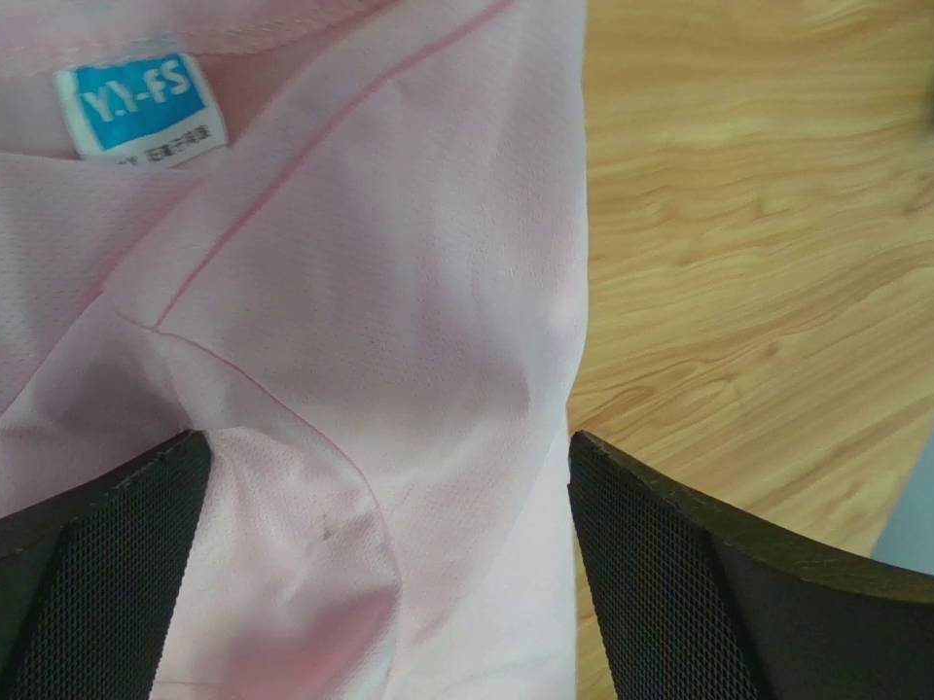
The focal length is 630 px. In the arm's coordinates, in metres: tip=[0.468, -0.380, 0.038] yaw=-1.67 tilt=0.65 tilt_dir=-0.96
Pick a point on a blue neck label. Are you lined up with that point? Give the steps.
Blue neck label: pixel (145, 109)
Where the gripper would land if it went straight down: (375, 426)
Error right in the image ≈ -0.039 m
Error up in the image ≈ 0.071 m
Image right, in the arm's axes = (cos(yaw), sin(yaw)) = (cos(-1.67), sin(-1.67)) = (-0.099, -0.995)
Image up, in the arm's axes = (-sin(yaw), cos(yaw)) = (0.995, -0.099)
Move = error right · image right + error up · image up = -0.039 · (-0.099, -0.995) + 0.071 · (0.995, -0.099) = (0.075, 0.032) m
Goal = tip + move = (0.468, -0.380) + (0.075, 0.032) = (0.543, -0.348) m
Length of the move = √(0.075² + 0.032²) = 0.082 m
Lined up (within 0.02 m)? 0.082 ≥ 0.02, so no
